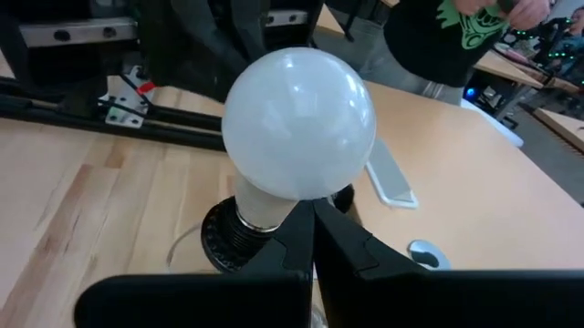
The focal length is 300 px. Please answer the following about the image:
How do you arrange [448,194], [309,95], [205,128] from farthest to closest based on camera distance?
[448,194], [205,128], [309,95]

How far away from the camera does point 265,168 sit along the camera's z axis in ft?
0.388

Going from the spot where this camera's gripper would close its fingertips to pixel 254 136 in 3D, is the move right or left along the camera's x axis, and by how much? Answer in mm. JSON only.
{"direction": "left", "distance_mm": 25}

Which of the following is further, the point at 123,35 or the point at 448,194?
the point at 448,194

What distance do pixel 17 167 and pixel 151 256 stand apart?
206 millimetres

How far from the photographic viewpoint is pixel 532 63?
8.100ft

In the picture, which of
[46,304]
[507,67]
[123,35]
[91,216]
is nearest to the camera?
[123,35]

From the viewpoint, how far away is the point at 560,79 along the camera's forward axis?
242.7 cm

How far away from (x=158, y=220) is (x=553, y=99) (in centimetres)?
373.8

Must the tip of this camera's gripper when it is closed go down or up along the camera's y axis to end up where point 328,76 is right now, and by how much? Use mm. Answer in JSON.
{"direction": "up", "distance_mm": 51}

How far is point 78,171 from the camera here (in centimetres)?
38.5

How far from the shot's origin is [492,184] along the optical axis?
2.367 feet

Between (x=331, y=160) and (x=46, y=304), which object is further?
(x=46, y=304)

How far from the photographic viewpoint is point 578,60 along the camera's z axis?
262.6 cm

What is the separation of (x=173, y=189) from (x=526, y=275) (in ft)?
1.394

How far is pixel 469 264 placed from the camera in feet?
1.593

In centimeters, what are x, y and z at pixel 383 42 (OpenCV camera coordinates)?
(33.5, -42.6, 106.0)

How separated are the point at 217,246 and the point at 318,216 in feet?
0.300

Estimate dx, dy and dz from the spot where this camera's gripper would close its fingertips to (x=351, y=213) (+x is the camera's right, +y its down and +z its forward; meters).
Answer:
(0.091, 0.069, 0.384)

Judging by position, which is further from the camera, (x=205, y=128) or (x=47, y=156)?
(x=205, y=128)

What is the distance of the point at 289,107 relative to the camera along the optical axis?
4.42 inches

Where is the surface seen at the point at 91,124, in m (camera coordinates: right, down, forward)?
(-0.295, -0.054, 0.436)

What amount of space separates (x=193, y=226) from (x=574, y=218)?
35.26 inches

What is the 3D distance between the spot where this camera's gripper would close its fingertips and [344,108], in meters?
0.040

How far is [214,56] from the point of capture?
0.155m

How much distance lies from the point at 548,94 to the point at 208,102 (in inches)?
137.93

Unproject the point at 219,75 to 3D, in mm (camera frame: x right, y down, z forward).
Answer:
(-38, -46, 160)
